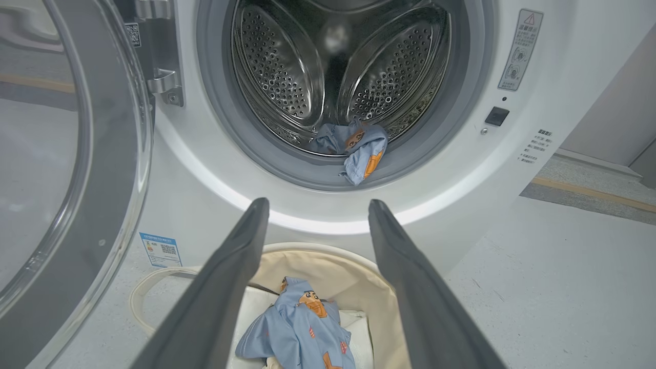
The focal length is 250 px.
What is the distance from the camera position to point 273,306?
0.368 metres

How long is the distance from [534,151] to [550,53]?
0.412ft

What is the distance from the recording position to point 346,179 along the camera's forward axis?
0.403 metres

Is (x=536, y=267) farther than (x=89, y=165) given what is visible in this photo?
Yes

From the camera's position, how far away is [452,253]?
1.529ft

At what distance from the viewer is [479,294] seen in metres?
0.682

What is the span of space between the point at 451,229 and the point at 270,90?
0.372m

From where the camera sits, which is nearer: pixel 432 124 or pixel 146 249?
pixel 432 124

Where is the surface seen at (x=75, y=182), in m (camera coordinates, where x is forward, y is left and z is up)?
(0.201, 0.212, -0.003)

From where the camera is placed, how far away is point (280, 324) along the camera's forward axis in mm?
347

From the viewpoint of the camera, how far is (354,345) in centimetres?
44.3

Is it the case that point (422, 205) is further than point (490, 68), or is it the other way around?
point (422, 205)

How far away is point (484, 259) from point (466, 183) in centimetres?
56.4

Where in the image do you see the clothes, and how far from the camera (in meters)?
(300, 333), 0.343 meters

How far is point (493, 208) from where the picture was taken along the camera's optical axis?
39.3 cm

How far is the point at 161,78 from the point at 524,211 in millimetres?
1297

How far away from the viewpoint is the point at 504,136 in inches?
13.00

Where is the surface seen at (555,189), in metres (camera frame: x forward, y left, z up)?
(1.190, -1.103, -0.051)
